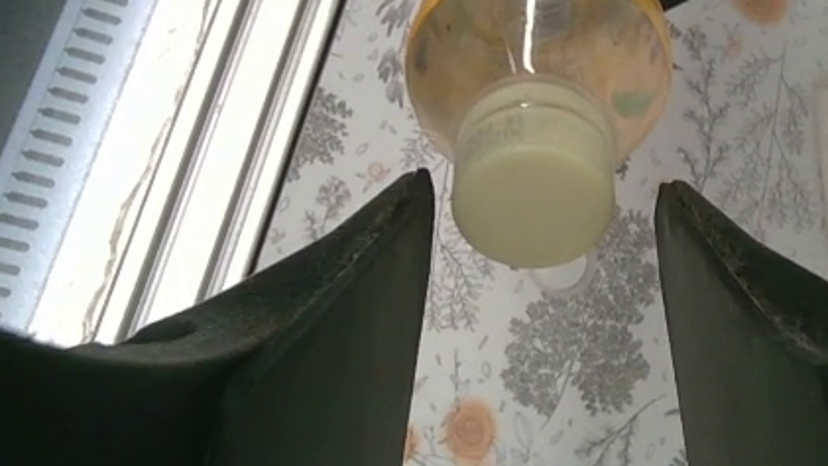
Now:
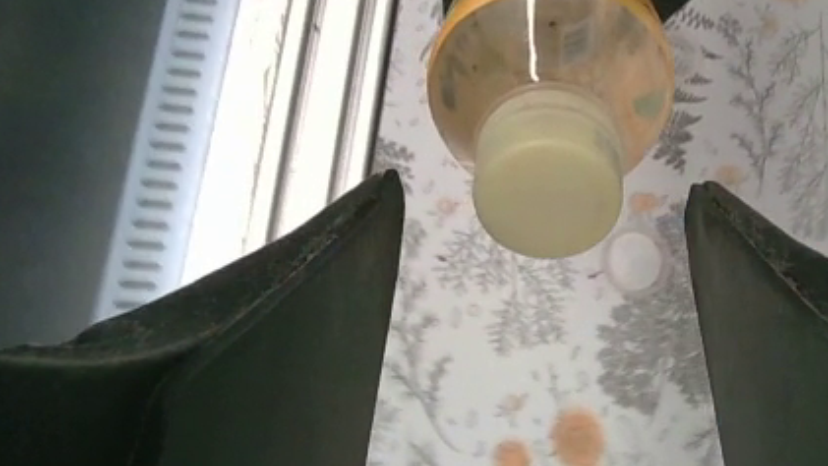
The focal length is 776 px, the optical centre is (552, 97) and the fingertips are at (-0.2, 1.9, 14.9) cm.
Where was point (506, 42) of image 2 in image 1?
[507, 20]
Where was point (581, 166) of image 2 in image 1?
[583, 181]
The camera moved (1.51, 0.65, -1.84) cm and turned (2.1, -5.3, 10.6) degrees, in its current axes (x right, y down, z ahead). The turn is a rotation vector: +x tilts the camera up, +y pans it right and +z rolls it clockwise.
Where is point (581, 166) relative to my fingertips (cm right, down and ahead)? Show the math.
In image 1: (583, 181)
Lens distortion: small
With the camera's turn undone = (583, 181) rotated by (-2.1, 5.3, -10.6) degrees = (673, 197)
Disparity in x = 673 - 581 = 92 px
Pixels from centre = 673 - 552 = 121 px
Depth = (focal length * move right - pixels from centre * move ahead) / disparity = (776 * 1.51 - 121 * (-1.84)) / 92 = (1171.76 - (-222.64)) / 92 = 1394.4 / 92 = 15.2 cm
Right of the camera = (x - centre x) * depth / focal length = (581 - 552) * 15.2 / 776 = 0.6 cm
Down from the camera = (y - centre y) * depth / focal length = (166 - 97) * 15.2 / 776 = 1.4 cm
Offset = (right, down, depth) - fingertips = (0.6, 1.4, 15.2) - (-0.2, 1.9, 14.9) = (0.8, -0.5, 0.3) cm
Between the fingers? maybe
